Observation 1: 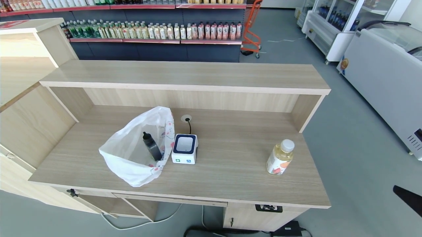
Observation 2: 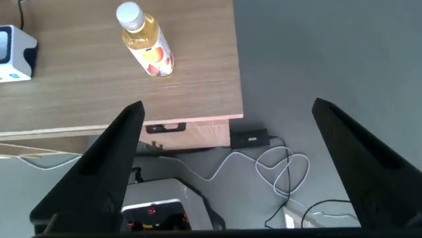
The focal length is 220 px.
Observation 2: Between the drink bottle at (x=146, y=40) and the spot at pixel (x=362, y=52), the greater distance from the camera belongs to the spot at pixel (x=362, y=52).
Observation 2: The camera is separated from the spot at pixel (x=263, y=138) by 111.0 cm.
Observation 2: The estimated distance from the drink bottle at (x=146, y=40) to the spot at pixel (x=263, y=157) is 92.8 cm.
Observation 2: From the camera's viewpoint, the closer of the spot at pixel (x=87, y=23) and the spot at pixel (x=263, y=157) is the spot at pixel (x=87, y=23).
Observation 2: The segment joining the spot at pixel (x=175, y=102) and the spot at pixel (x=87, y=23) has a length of 32.6 cm.
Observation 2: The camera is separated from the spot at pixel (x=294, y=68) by 125.0 cm.
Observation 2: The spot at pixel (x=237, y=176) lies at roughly 112.4 cm from the camera.
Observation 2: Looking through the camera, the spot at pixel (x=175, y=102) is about 47.3 cm away.
